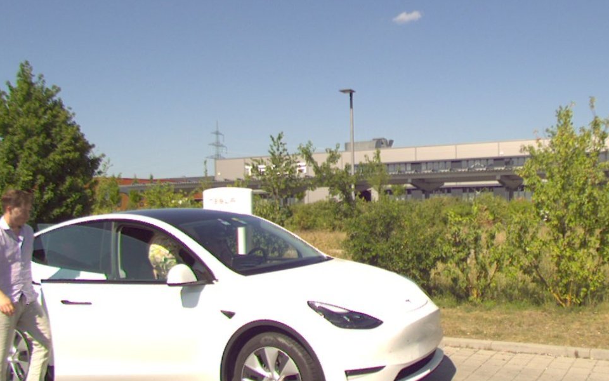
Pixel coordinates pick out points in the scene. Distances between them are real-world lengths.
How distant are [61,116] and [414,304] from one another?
17.0 meters

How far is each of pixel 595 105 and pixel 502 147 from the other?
64.6 metres

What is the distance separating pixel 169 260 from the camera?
560 centimetres

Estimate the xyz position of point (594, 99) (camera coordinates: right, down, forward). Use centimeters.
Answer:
(367, -112, 774)

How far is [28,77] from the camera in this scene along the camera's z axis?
20013mm

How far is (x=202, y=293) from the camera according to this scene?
4.85 meters

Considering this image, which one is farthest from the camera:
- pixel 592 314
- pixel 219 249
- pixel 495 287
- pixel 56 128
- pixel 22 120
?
pixel 56 128

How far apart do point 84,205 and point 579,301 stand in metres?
16.0

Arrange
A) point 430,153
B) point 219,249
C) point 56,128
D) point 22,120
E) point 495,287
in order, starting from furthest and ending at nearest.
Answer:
point 430,153 > point 56,128 > point 22,120 > point 495,287 > point 219,249

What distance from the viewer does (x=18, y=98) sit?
769 inches

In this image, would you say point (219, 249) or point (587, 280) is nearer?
point (219, 249)

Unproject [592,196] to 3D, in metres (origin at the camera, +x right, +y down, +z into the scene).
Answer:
(3.52, 0.07, 7.43)

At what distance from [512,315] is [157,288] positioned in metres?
5.12

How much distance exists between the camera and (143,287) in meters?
4.81

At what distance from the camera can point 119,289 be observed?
187 inches

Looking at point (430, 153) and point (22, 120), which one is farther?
point (430, 153)

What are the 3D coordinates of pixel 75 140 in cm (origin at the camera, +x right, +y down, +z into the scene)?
(-694, -147, 2021)

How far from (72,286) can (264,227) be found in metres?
2.11

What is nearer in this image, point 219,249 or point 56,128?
point 219,249

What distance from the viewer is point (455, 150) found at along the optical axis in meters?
72.2

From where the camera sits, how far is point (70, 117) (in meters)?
19.6

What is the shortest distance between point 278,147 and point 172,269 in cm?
2957

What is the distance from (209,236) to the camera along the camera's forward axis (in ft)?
20.6
